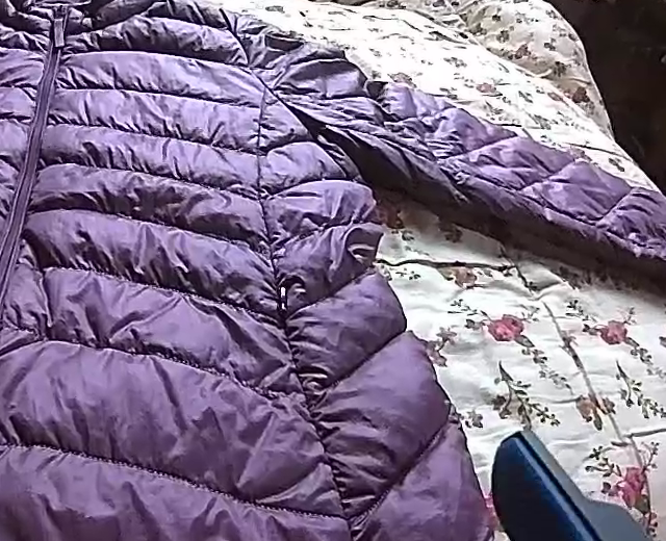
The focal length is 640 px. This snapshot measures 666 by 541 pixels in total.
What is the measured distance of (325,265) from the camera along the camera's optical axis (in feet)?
1.099

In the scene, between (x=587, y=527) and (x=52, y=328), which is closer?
(x=587, y=527)

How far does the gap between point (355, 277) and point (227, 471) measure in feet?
0.469

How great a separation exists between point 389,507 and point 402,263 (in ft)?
0.608

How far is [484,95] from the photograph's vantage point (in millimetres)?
616

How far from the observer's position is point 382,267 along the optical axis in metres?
0.386

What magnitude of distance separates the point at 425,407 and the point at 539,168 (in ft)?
0.970

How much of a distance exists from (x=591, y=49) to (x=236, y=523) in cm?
171.7

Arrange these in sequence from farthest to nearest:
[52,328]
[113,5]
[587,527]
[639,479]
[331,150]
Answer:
[113,5] > [331,150] > [639,479] > [52,328] > [587,527]

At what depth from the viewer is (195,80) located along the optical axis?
0.463m

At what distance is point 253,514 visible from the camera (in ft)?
0.734

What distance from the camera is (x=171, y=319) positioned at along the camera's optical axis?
11.24 inches

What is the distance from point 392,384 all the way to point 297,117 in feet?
0.797

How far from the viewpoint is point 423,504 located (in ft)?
0.789

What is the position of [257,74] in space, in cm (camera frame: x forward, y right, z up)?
(48.9, -5.7, 15.6)

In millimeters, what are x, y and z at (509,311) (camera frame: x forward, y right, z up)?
(386, 110, -25)

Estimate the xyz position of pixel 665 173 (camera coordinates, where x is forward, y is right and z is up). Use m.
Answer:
(1.598, 0.939, 0.261)

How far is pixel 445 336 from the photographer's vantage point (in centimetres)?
35.4

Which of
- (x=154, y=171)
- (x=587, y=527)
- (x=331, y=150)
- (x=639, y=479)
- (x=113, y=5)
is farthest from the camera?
(x=113, y=5)

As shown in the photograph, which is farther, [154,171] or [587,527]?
[154,171]

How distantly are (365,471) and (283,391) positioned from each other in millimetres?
53

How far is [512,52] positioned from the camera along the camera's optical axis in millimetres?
966

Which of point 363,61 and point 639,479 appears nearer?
point 639,479
